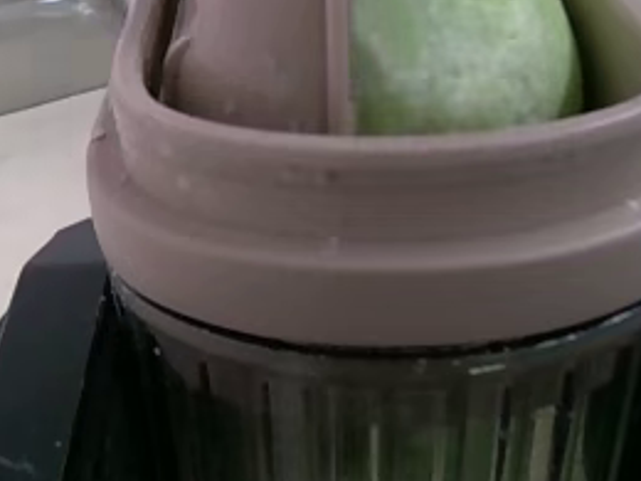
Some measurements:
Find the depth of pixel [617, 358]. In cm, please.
6.5
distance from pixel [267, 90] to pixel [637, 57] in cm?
2.6
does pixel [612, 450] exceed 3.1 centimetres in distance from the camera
yes
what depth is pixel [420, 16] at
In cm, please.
6.3
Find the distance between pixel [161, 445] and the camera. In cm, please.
7.3
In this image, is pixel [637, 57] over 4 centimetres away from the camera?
yes
